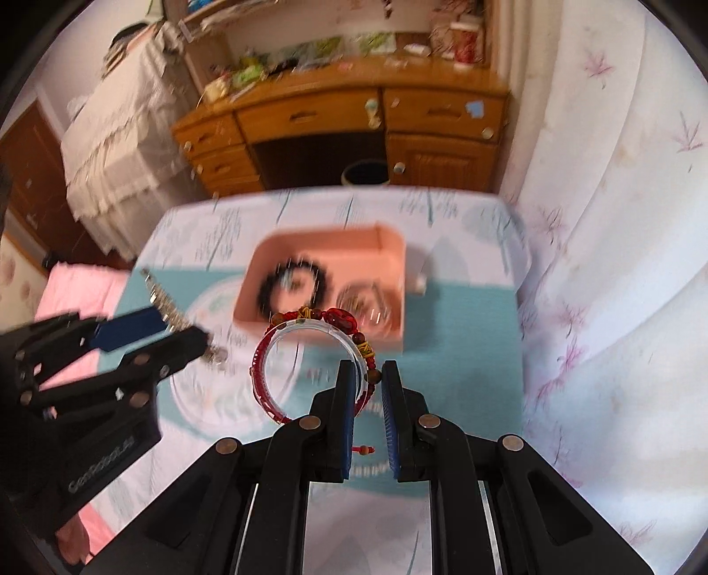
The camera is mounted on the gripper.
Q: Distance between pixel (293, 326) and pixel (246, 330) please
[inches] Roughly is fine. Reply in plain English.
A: Pixel (293, 326) and pixel (246, 330) sit about 7 inches from each other.
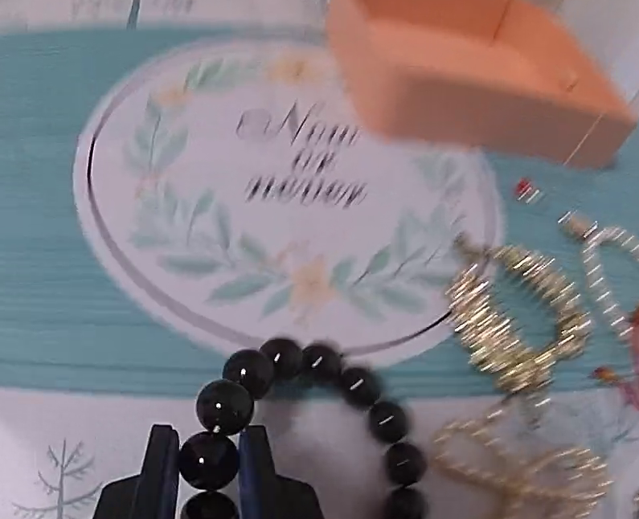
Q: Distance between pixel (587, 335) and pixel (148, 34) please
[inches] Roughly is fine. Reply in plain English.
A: Pixel (587, 335) and pixel (148, 34) sit about 11 inches from each other.
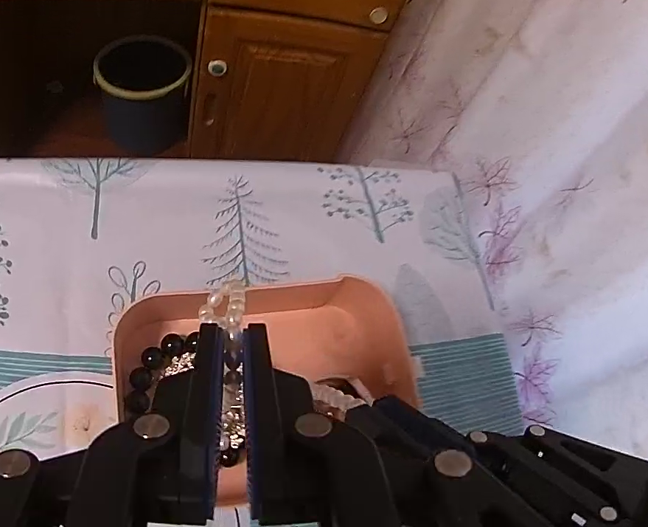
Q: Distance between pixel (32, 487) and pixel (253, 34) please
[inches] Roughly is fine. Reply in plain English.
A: Pixel (32, 487) and pixel (253, 34) sit about 31 inches from each other.
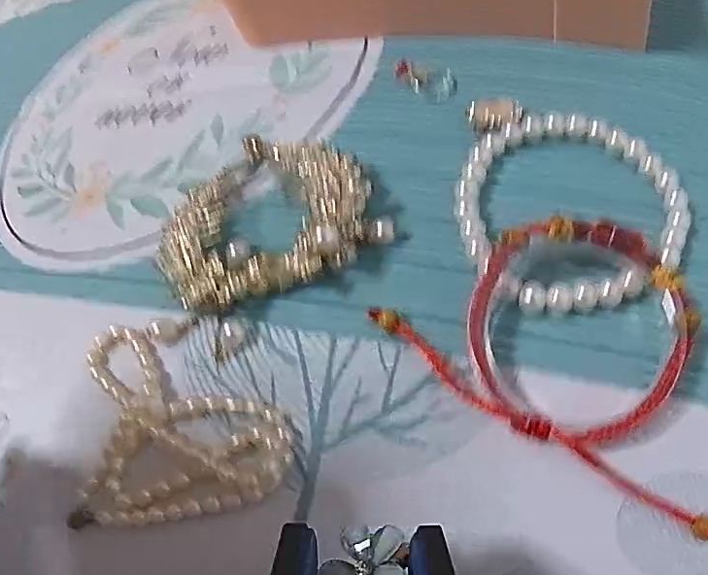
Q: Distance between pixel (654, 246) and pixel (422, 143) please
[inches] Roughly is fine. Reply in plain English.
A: Pixel (654, 246) and pixel (422, 143) sit about 3 inches from each other.
